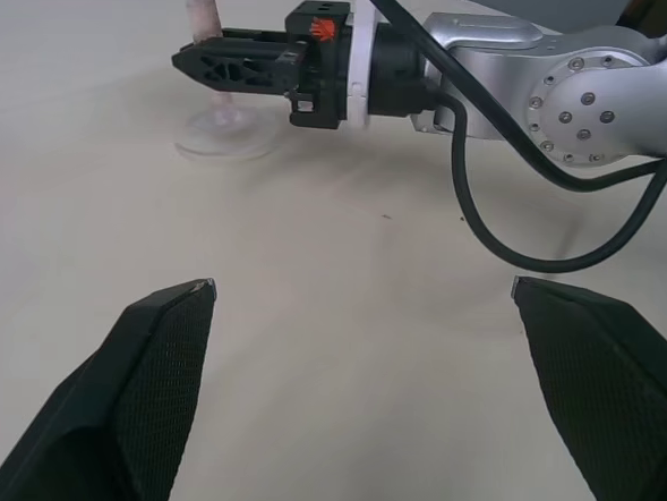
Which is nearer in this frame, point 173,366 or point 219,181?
point 173,366

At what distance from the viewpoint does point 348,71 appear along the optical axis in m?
0.22

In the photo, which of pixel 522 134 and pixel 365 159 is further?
pixel 365 159

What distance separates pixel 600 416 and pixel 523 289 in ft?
0.11

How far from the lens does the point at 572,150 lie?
0.21m

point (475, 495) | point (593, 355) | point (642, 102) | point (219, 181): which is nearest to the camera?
point (593, 355)

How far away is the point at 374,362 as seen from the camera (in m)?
0.19

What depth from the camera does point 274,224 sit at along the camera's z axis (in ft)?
0.78

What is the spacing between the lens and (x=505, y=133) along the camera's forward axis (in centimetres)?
19.3

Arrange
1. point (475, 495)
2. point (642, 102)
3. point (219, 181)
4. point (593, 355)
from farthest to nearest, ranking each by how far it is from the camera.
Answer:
1. point (219, 181)
2. point (642, 102)
3. point (475, 495)
4. point (593, 355)

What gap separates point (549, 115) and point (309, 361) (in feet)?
0.50

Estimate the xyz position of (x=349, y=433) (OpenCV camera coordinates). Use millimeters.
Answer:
(6, 65, 159)

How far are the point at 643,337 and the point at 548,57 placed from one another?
0.16 metres

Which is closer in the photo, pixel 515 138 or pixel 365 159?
pixel 515 138

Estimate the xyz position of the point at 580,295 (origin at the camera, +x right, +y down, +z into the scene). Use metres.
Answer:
(0.045, 0.008, 0.081)

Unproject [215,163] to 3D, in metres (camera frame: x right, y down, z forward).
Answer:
(-0.070, -0.052, 0.268)

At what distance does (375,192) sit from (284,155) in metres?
0.06

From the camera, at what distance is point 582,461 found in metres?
0.08

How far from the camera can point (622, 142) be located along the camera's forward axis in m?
0.20

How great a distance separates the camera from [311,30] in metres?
0.22

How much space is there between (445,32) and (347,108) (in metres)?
0.06

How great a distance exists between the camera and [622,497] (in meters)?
0.07

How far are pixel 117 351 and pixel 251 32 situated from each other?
0.21 meters
